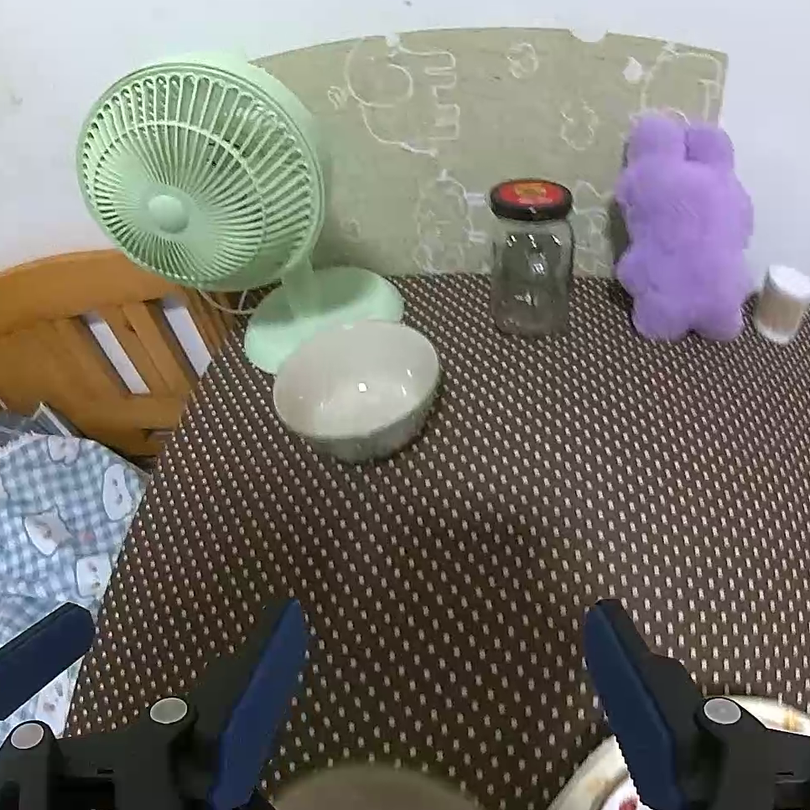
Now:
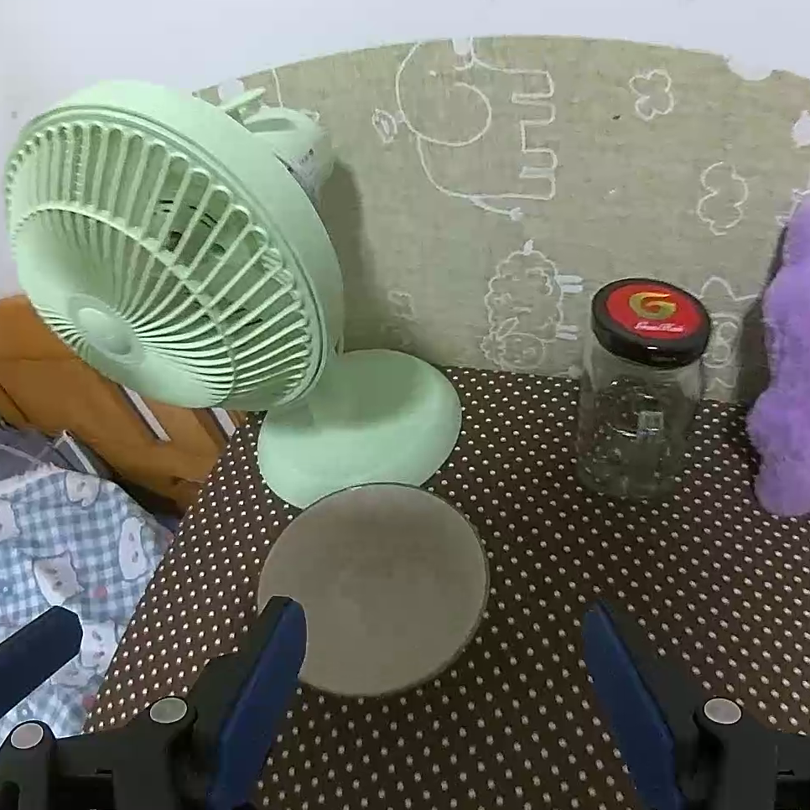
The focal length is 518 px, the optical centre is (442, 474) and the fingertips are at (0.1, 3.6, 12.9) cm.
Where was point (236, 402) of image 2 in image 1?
[255, 267]
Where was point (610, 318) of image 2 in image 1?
[502, 199]
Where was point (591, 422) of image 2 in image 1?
[498, 280]
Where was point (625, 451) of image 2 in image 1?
[525, 294]
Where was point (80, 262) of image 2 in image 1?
[165, 162]
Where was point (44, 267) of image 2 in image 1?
[126, 173]
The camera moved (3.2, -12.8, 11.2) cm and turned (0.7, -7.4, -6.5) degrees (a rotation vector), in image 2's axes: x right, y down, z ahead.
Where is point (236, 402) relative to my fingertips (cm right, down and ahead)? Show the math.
In image 1: (255, 267)
Lens distortion: too large to triangulate
Estimated depth ≈ 25.9 cm
Right of the camera ≈ -11.0 cm
Down from the camera ≈ -3.8 cm
From the fingertips = (right, down, depth) − fingertips = (-11.0, -3.8, 25.9) − (0.1, 3.6, 12.9) = (-11.1, -7.4, 13.0) cm
Between the fingers? no
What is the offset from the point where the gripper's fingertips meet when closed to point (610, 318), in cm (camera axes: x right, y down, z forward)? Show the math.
In image 1: (502, 199)
Lens distortion: too large to triangulate
Estimated depth ≈ 26.1 cm
Right of the camera ≈ 9.1 cm
Down from the camera ≈ -8.4 cm
From the fingertips = (right, down, depth) − fingertips = (9.1, -8.4, 26.1) − (0.1, 3.6, 12.9) = (9.0, -12.0, 13.2) cm
Between the fingers? no
